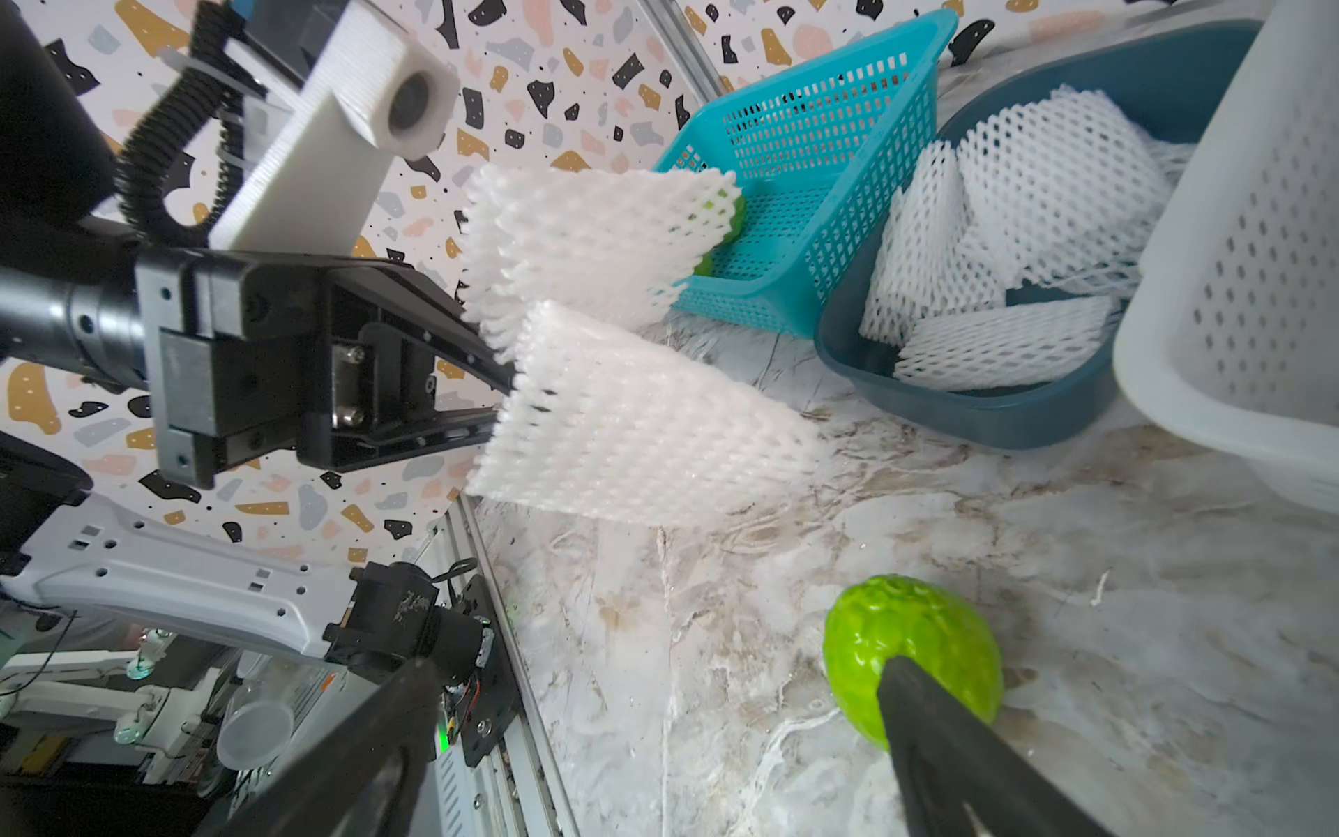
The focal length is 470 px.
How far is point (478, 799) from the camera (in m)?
0.40
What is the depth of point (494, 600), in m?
0.54
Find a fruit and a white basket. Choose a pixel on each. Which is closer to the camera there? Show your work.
Fruit: pixel (895, 614), depth ≈ 20.5 cm
White basket: pixel (1206, 329), depth ≈ 17.2 cm
Comparison: 17.2 < 20.5
Closer to the camera: white basket
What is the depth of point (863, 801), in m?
0.23
